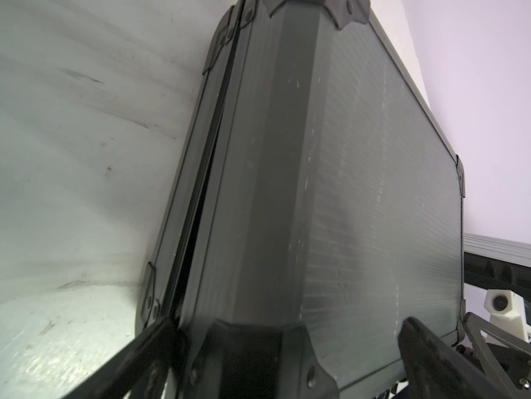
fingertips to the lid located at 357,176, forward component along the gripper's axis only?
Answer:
About 6.0cm.
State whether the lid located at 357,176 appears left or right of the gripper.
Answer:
Right.
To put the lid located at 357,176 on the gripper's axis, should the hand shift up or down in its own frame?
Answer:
Up.
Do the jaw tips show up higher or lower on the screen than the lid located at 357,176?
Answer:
Lower.
